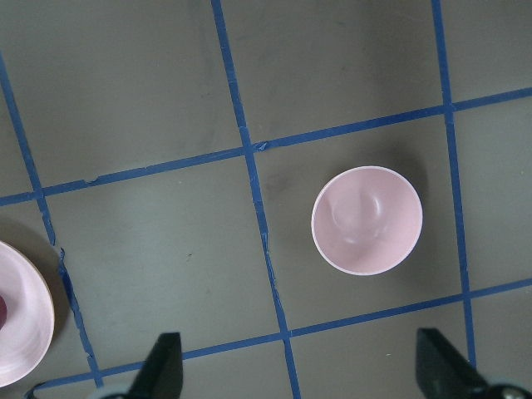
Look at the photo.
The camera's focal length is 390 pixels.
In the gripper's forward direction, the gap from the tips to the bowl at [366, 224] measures 0.302 metres.
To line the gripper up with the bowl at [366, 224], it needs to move 0.104 metres to the right.
